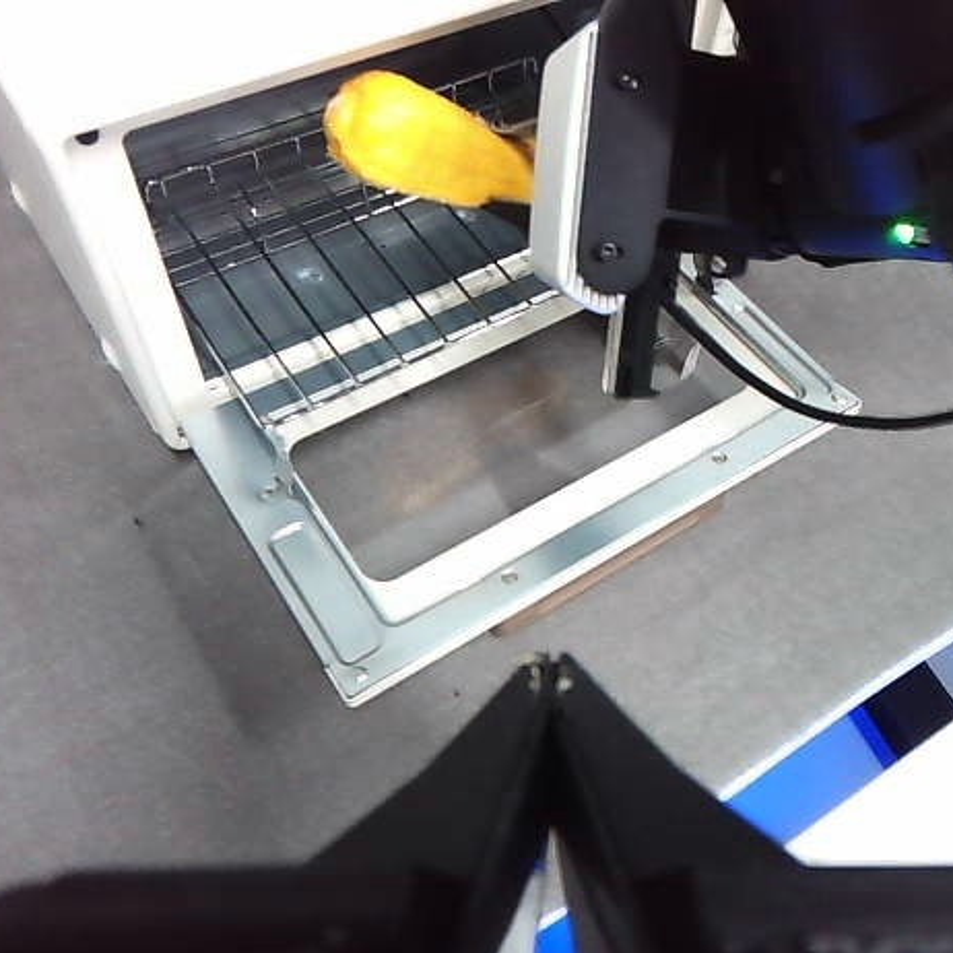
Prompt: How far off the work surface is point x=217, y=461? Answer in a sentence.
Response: Measured up from the work surface, point x=217, y=461 is at 4.2 centimetres.

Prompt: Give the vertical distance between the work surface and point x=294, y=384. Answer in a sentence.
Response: Relative to the work surface, the height of point x=294, y=384 is 4.3 centimetres.

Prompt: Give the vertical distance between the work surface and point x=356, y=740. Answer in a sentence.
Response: Relative to the work surface, the height of point x=356, y=740 is 0.0 centimetres.

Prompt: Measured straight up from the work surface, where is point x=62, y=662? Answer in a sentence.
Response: Relative to the work surface, the height of point x=62, y=662 is 0.0 centimetres.

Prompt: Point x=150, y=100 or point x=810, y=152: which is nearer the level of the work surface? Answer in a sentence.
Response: The one that's lower is point x=150, y=100.

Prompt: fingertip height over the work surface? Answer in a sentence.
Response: To bring its tips level with the work surface, the hand must descend 27.9 centimetres.

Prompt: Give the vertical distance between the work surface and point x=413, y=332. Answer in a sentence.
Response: Point x=413, y=332 is 3.8 centimetres above the work surface.

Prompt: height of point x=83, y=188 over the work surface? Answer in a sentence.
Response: Measured up from the work surface, point x=83, y=188 is at 17.6 centimetres.

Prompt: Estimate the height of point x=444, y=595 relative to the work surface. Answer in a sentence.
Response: Relative to the work surface, the height of point x=444, y=595 is 4.1 centimetres.

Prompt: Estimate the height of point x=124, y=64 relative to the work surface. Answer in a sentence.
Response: Relative to the work surface, the height of point x=124, y=64 is 20.3 centimetres.

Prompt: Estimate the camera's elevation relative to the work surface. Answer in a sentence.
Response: The lens's height over the work surface is 39.9 centimetres.

